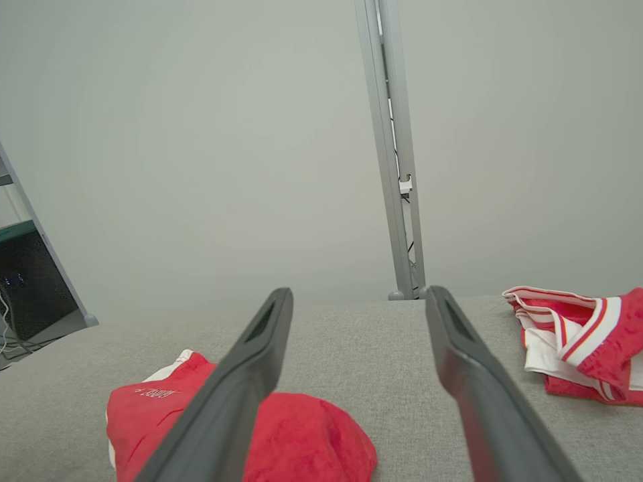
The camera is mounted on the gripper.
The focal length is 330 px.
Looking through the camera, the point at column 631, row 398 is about 21.2 cm away.
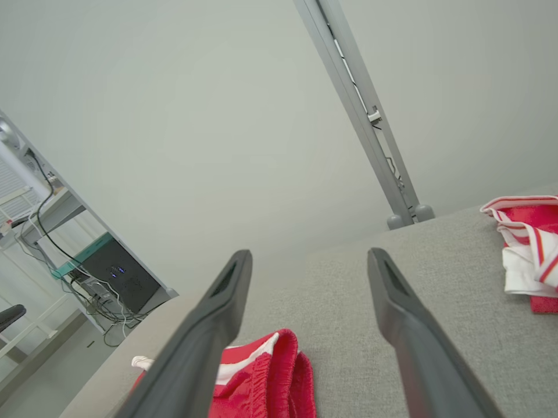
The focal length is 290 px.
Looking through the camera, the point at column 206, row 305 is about 8.1 cm away.
